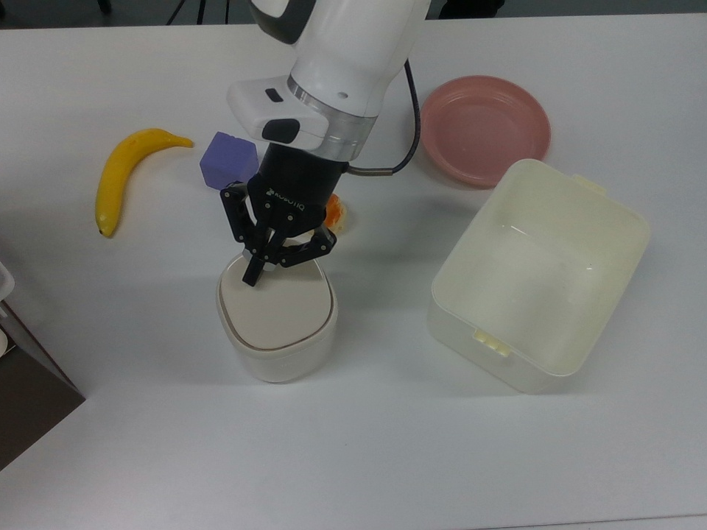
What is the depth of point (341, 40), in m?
0.530
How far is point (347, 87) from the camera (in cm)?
55.1
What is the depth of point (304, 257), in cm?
66.8
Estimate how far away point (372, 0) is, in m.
0.511
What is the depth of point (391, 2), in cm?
51.2
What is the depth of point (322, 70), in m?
0.550
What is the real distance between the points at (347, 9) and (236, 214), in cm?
23.8
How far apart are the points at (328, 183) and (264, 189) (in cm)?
7.0
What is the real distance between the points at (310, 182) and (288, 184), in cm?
2.1
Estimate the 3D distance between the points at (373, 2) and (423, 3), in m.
0.044
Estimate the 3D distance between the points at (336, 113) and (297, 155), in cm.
5.7
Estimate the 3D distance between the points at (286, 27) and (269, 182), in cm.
13.8
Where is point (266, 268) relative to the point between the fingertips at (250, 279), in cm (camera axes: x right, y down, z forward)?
1.9, -1.2, -2.0
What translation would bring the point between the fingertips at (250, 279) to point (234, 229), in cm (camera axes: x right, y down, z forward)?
-1.1, -5.2, -3.8
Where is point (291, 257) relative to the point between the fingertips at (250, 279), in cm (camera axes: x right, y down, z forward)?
4.7, -2.3, -4.0
